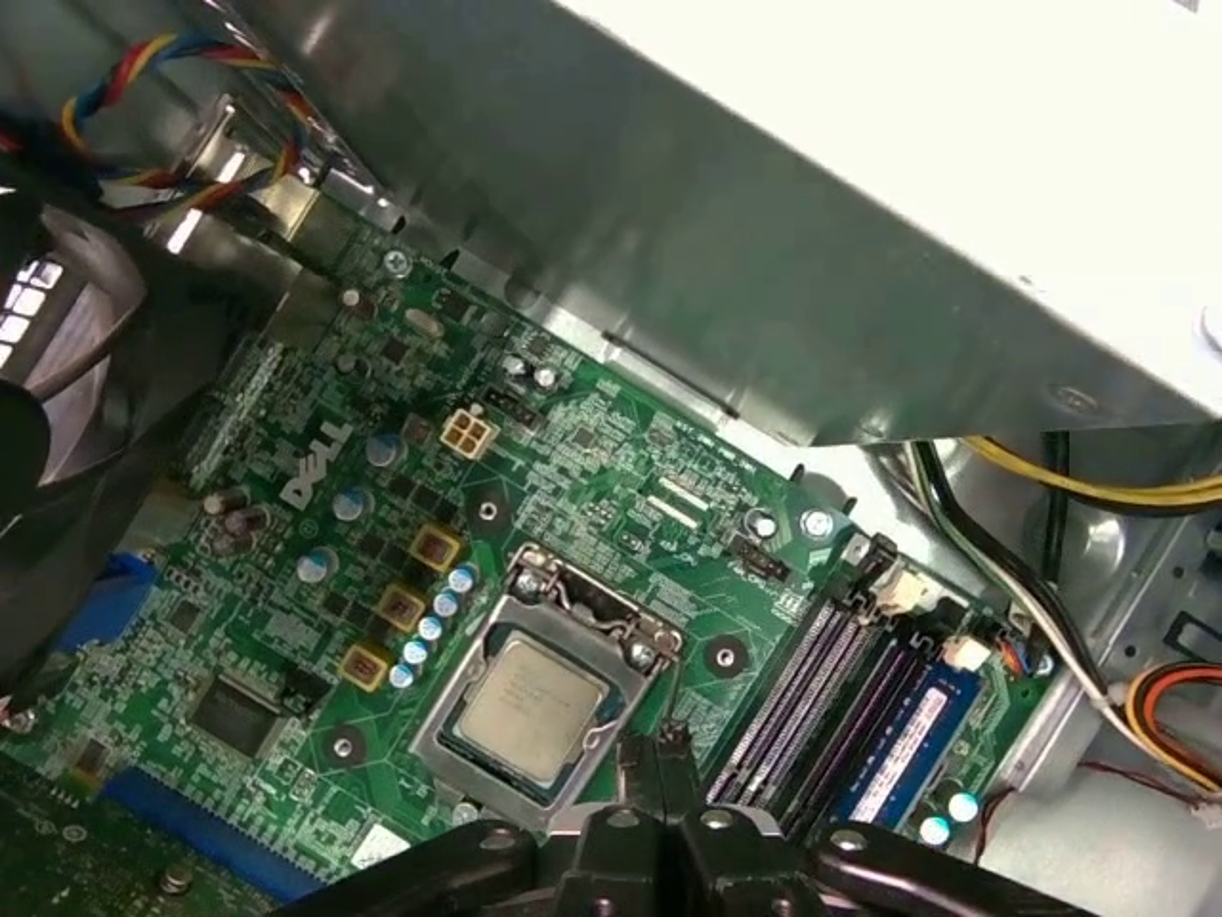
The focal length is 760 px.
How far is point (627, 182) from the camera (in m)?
0.094
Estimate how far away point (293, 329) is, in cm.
19.0
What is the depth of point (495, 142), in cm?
10.8
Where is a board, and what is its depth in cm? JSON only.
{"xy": [596, 469], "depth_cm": 20.6}
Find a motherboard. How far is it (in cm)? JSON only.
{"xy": [468, 558], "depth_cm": 20.5}
